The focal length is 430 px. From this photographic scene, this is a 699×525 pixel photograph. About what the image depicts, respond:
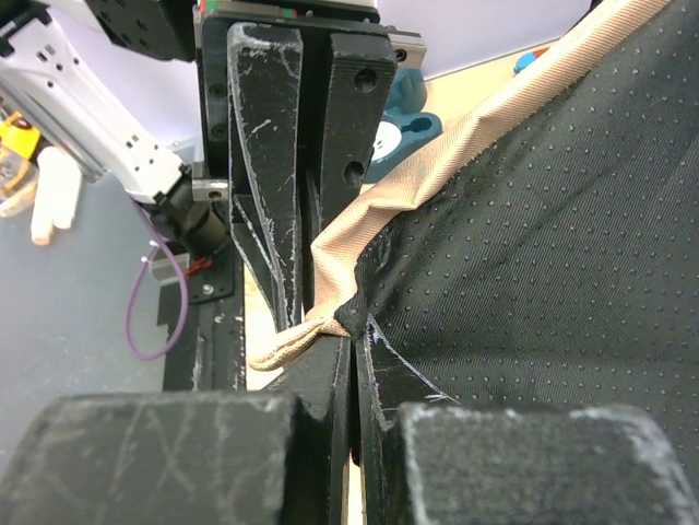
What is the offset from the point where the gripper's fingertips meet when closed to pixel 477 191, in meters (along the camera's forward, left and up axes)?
(0.011, -0.046, 0.047)

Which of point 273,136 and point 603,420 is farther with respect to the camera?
point 273,136

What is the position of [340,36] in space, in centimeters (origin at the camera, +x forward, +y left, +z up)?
(13.4, 0.6, 7.3)

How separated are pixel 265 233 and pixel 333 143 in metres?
0.040

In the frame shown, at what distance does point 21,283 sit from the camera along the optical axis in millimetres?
713

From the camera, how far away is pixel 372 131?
150 millimetres

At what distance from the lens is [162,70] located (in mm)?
714

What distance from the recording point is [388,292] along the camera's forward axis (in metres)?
0.161

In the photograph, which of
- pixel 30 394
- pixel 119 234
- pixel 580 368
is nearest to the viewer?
pixel 580 368

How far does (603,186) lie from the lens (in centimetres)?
16.5

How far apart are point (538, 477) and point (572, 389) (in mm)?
173

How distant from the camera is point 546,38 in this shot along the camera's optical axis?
77.2 centimetres

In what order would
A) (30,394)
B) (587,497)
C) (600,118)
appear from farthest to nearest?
(30,394)
(600,118)
(587,497)

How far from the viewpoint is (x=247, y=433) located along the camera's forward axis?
0.032 metres

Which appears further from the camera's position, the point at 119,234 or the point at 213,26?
the point at 119,234

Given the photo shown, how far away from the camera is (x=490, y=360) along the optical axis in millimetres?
184

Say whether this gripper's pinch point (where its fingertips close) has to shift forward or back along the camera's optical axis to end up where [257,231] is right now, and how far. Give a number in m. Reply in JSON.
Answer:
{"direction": "forward", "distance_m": 0.026}

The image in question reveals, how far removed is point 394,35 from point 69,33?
720 millimetres

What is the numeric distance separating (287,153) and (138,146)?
0.407 metres

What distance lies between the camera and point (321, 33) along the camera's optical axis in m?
0.134

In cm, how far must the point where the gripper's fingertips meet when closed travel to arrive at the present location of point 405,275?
2.8

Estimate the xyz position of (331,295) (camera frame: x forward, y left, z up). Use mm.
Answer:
(126, 8, -8)

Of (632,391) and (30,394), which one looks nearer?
(632,391)

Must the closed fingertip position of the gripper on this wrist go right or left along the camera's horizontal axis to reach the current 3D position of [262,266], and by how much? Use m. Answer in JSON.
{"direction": "left", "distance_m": 0.039}

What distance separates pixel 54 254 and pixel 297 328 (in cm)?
79.9

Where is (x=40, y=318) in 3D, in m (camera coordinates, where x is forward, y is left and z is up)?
(0.659, 0.492, -0.077)

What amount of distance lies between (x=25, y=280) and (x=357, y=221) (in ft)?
2.641
